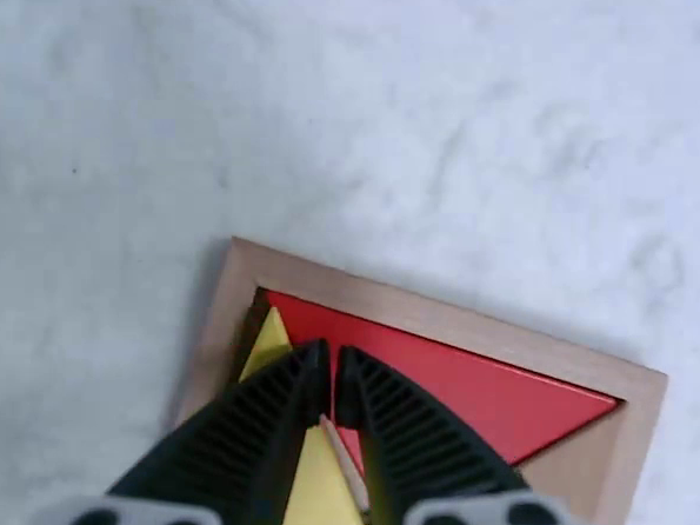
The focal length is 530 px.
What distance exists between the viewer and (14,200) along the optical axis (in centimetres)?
12.9

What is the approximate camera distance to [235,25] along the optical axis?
0.132 metres

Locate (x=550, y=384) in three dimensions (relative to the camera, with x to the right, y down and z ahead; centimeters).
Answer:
(5.1, 3.1, 13.4)

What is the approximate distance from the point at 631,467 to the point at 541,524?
0.264ft

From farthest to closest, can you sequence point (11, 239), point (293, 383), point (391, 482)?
point (11, 239)
point (293, 383)
point (391, 482)

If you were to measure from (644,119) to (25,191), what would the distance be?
159mm

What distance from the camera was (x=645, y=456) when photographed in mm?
135

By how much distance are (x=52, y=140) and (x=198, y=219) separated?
0.039 m

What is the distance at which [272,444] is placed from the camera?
0.092 m

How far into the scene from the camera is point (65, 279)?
13.1 centimetres

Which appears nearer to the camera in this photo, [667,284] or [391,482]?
[391,482]

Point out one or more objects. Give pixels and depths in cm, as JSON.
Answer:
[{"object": "square wooden tray", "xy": [439, 320], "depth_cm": 13.0}]

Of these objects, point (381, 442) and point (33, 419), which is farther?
point (33, 419)

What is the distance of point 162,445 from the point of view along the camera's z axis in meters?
0.090

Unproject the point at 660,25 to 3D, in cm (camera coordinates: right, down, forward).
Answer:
(8.3, -6.4, 14.2)

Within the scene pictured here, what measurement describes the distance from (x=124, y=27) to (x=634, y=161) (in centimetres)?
13.5

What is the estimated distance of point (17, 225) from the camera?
0.130m

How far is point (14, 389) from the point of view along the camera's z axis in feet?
0.430
